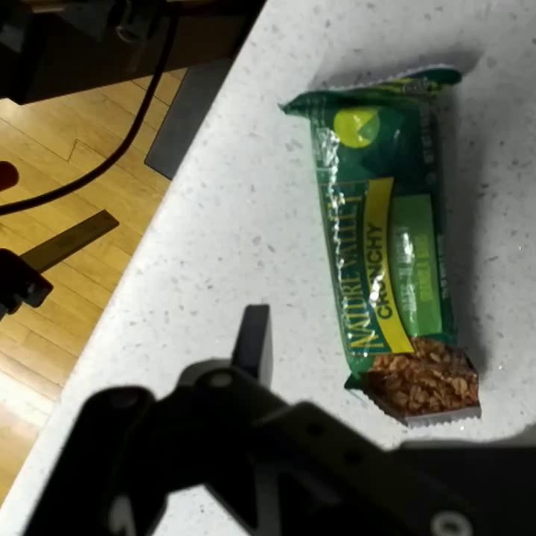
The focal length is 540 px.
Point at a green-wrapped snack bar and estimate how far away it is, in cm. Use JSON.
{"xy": [374, 131], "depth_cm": 17.4}
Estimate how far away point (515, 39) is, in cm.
17.1
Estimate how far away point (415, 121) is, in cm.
17.4
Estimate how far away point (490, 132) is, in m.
0.184
